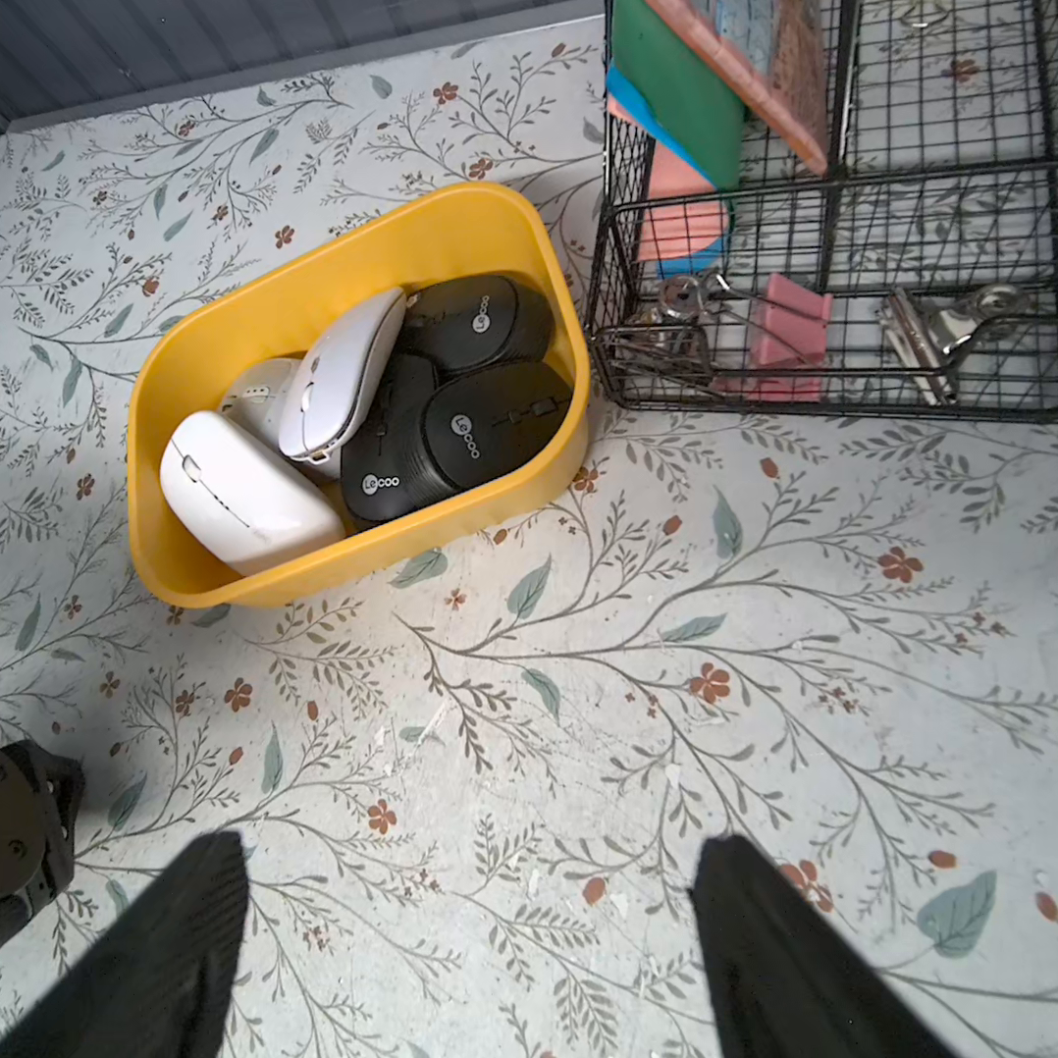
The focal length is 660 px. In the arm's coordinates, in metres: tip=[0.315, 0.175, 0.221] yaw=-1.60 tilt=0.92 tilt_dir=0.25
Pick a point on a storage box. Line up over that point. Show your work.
Storage box: at (275, 323)
Where the gripper would land: (644, 823)
Gap right in the image ≈ -0.186 m
Gap up in the image ≈ 0.247 m
Image right, in the arm's axes = (cos(yaw), sin(yaw)) = (cos(-1.60), sin(-1.60)) = (-0.029, -1.000)
Image up, in the arm's axes = (-sin(yaw), cos(yaw)) = (1.000, -0.029)
Move = gap right × image right + gap up × image up = -0.186 × (-0.029, -1.000) + 0.247 × (1.000, -0.029) = (0.252, 0.179) m
New position = tip + move = (0.315, 0.175) + (0.252, 0.179) = (0.567, 0.354) m
Distance to move = √(0.252² + 0.179²) = 0.309 m
Already lined up (within 0.02 m)? 0.309 ≥ 0.02, so no
